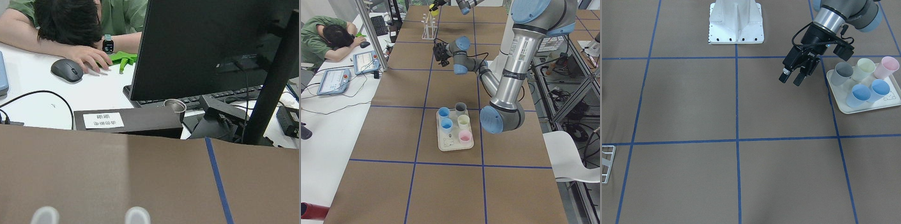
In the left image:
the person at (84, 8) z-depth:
90.6cm
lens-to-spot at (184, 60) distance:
55.3cm
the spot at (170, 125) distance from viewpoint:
63.9cm
